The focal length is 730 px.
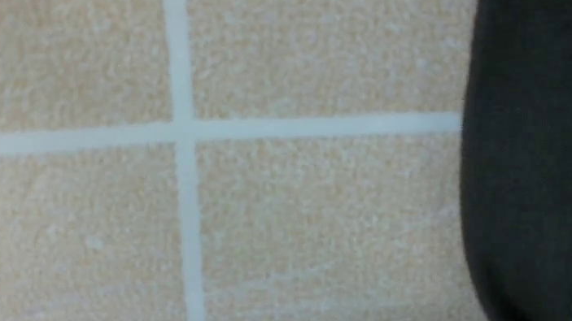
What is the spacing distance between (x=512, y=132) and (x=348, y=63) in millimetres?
22

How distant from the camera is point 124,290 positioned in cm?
9.8

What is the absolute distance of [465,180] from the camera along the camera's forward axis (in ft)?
0.302

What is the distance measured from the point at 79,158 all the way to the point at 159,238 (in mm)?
15

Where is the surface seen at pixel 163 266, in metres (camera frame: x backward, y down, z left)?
(-0.097, 0.014, 0.016)

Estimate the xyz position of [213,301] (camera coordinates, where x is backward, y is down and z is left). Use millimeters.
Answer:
(-100, 19, 10)

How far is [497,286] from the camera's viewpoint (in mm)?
98

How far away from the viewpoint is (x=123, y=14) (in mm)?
81

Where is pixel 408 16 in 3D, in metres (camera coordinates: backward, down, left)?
(-0.083, -0.016, -0.014)

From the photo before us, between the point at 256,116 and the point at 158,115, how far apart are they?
0.038 ft

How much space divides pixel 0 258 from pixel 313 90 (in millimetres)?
46

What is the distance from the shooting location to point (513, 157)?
0.091 m

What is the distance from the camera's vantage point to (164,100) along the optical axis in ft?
0.281

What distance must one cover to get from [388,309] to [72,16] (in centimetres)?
5.7

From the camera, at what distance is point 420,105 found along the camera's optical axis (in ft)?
0.290

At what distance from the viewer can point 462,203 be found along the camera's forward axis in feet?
0.307

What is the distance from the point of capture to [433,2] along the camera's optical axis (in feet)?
0.271

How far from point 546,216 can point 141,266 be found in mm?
52
